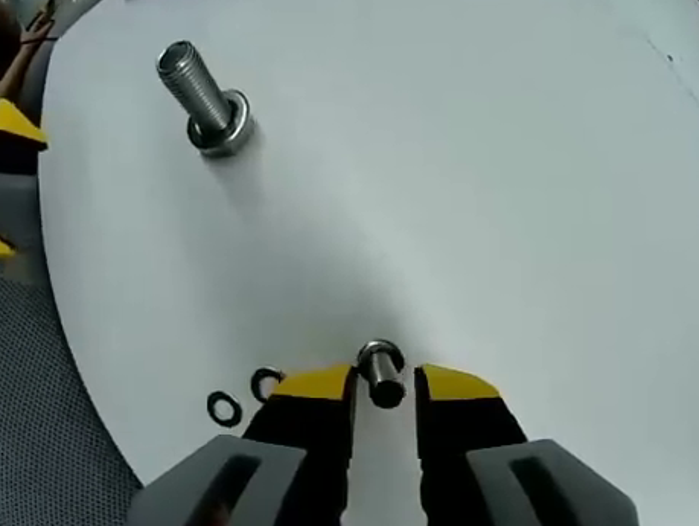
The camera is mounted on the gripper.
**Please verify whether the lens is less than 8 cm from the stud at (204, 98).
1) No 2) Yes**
1

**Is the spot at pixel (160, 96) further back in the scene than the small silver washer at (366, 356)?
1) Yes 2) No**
1

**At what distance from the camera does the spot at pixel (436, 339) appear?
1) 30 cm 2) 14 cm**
2

